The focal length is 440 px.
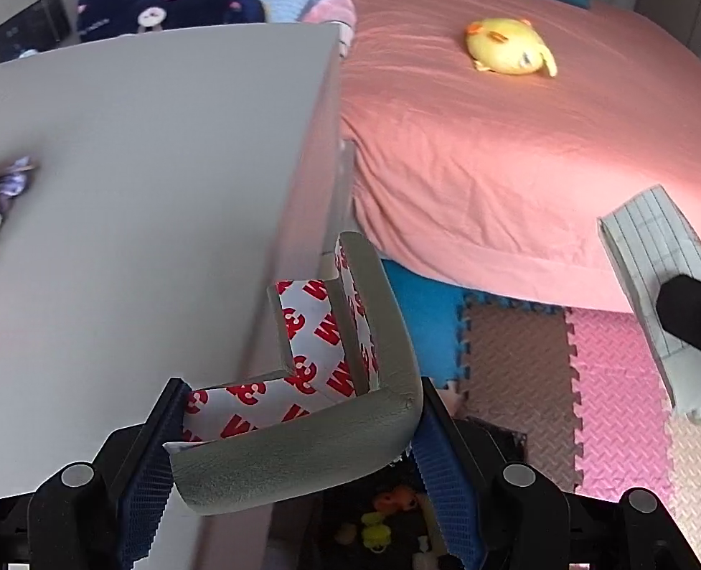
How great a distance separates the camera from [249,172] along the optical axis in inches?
8.81

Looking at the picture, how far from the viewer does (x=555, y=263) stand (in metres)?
0.927

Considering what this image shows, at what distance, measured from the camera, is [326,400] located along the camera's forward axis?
0.110 m

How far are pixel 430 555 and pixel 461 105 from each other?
2.766 ft

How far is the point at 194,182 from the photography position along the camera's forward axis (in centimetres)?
21.9

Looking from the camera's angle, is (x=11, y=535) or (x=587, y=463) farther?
(x=587, y=463)

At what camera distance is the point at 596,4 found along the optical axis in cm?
156.1

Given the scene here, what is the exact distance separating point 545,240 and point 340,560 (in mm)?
749

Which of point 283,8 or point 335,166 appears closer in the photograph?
point 335,166

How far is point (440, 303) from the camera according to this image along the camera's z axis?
107.9cm

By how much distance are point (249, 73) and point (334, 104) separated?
94 millimetres

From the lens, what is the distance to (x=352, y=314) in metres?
0.123

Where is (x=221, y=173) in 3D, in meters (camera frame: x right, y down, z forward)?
(-0.068, -0.060, 0.223)

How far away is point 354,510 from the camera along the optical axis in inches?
29.36

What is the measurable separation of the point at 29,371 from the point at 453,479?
0.168 metres

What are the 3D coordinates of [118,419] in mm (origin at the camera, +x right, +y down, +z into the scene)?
(-83, 49, 140)

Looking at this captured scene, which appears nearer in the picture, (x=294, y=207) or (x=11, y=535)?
(x=11, y=535)

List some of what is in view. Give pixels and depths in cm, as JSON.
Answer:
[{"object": "table", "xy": [128, 176], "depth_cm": 22.3}, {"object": "grey foam corner guard", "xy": [299, 448], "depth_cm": 8.6}, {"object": "yellow plush", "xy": [511, 46], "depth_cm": 84.4}]
